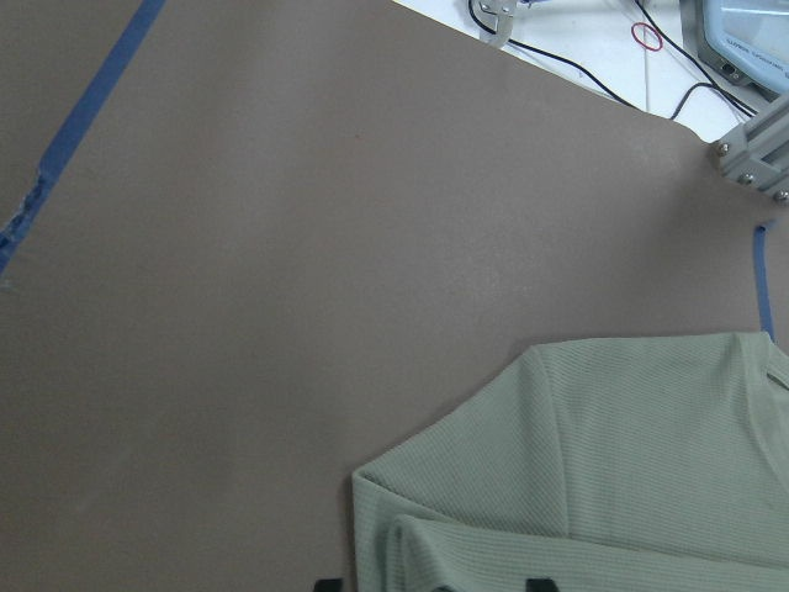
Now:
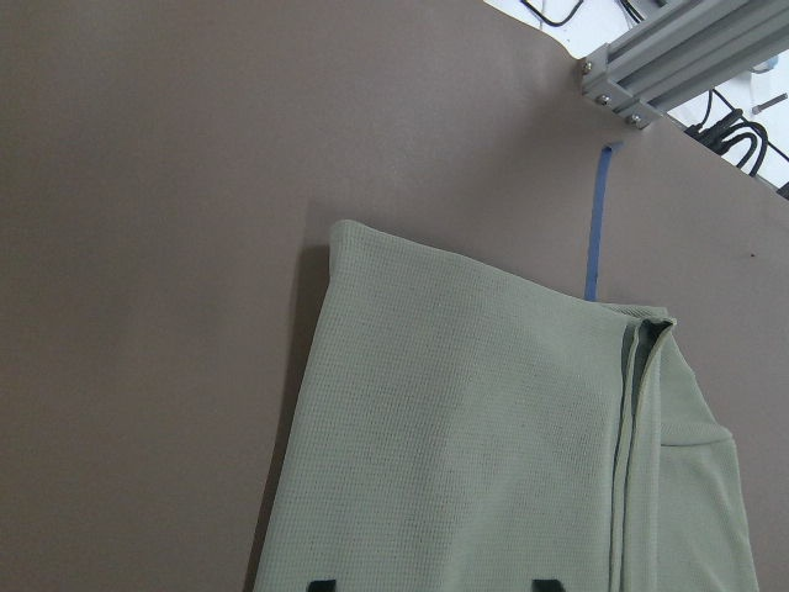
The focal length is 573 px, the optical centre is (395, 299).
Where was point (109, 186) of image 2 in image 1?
[269, 296]
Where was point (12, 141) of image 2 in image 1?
[181, 257]
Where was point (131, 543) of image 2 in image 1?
out of view
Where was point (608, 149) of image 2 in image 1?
[761, 229]
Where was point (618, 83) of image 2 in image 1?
[762, 160]
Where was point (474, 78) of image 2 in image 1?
[608, 168]
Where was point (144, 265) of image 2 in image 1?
[305, 375]
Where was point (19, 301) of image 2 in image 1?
[185, 417]
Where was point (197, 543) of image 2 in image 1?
out of view
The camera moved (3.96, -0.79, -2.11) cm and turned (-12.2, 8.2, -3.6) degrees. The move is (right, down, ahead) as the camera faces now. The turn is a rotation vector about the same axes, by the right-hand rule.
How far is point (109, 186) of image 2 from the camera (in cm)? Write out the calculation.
Same point in image 1: (269, 296)
Lens distortion: small
Corrected for the turn = (269, 296) rotated by (12.2, -8.2, 3.6) degrees = (179, 158)
Parallax in x = 179 − 109 = 70 px
Pixels from centre = 179 − 395 = -216 px
Depth = (focal length × move right − pixels from centre × move ahead) / parallax = (573 × 3.96 − (-216) × (-2.11)) / 70 = (2269.08 − 455.76) / 70 = 1813.32 / 70 = 25.9 cm
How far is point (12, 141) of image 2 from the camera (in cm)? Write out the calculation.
Same point in image 1: (181, 257)
Lens distortion: small
Corrected for the turn = (181, 257) rotated by (12.2, -8.2, 3.6) degrees = (77, 105)
Parallax in x = 77 − 12 = 65 px
Pixels from centre = 77 − 395 = -318 px
Depth = (focal length × move right − pixels from centre × move ahead) / parallax = (573 × 3.96 − (-318) × (-2.11)) / 65 = (2269.08 − 670.98) / 65 = 1598.1 / 65 = 24.6 cm
